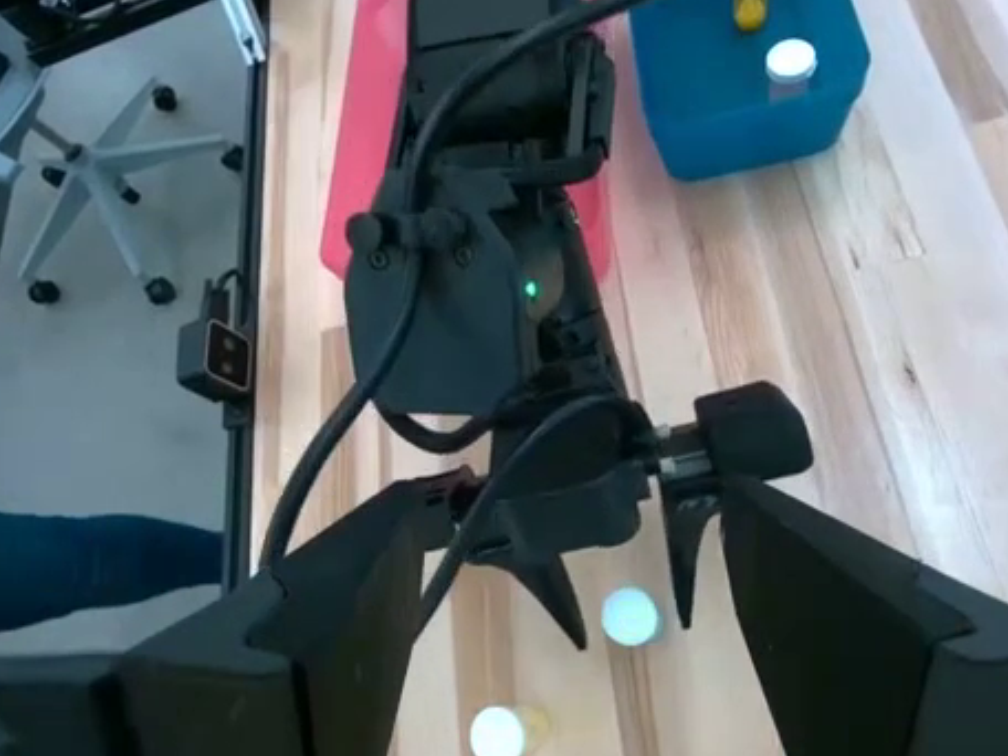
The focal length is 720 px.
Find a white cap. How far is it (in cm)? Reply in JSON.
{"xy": [631, 611], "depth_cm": 34.1}
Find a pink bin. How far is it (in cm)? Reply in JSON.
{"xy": [379, 23], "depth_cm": 57.0}
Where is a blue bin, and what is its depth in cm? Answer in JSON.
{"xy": [723, 129], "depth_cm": 42.9}
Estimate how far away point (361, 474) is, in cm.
48.1
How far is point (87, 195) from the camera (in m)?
1.932
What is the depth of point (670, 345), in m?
0.445
